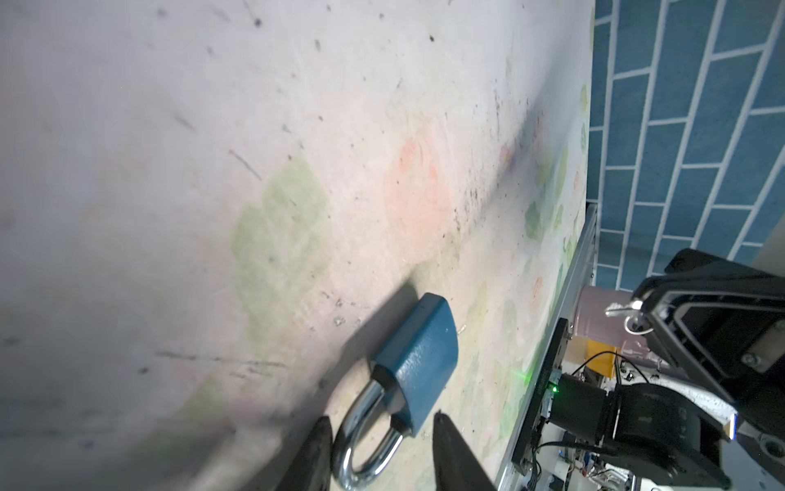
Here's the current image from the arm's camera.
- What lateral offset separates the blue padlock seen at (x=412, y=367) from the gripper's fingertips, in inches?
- 0.5 inches right
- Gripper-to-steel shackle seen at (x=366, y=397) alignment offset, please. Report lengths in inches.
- 0.2 inches left, 0.3 inches up
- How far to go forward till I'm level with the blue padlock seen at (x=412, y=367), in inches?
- approx. 0.5 inches
